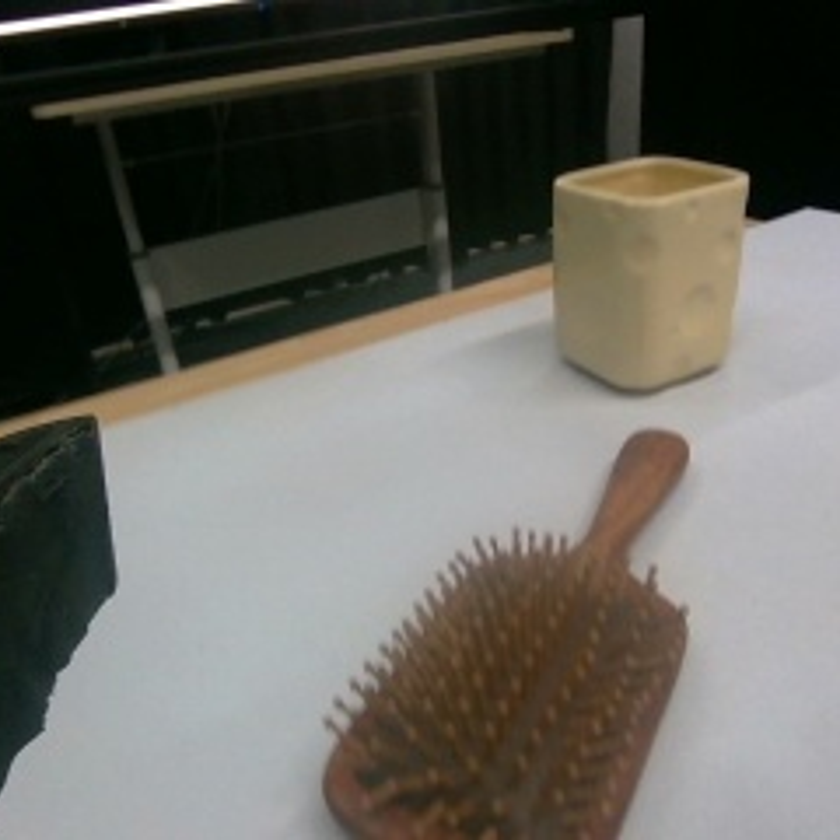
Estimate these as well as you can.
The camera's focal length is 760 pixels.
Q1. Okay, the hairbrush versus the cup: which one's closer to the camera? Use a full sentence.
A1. Of the cup and the hairbrush, the one nearer the lens is the hairbrush.

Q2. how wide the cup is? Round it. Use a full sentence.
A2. A gripper closing on the cup needs an opening of about 4 inches.

